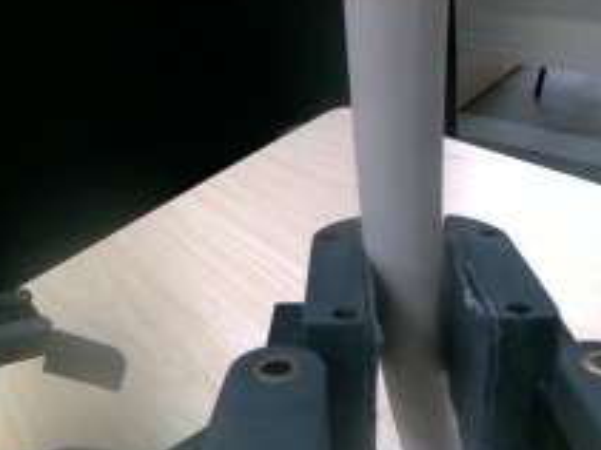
Query: What's the camera depth reading for the spot at pixel (58, 180)?
A: 57.8 cm
B: 88.9 cm
Result: B: 88.9 cm
Query: What's the camera depth reading for the spot at pixel (454, 175)?
A: 56.4 cm
B: 119.7 cm
Result: A: 56.4 cm
Query: What's the camera depth reading for the spot at pixel (471, 9)?
A: 94.4 cm
B: 53.1 cm
C: 167.6 cm
Result: C: 167.6 cm
Query: What's the camera depth reading for the spot at pixel (596, 52)?
A: 14.0 cm
B: 67.2 cm
C: 147.1 cm
D: 30.7 cm
Result: C: 147.1 cm
Query: What's the camera depth reading for the spot at pixel (471, 61)?
A: 206.1 cm
B: 377.2 cm
Result: A: 206.1 cm
Query: What's the camera depth reading for the spot at pixel (337, 160)?
A: 63.8 cm
B: 41.1 cm
Result: A: 63.8 cm
Query: From where this photo was taken, how far away is the spot at pixel (118, 158)?
A: 94.3 cm
B: 245.0 cm
C: 395.0 cm
D: 152.0 cm
Result: A: 94.3 cm
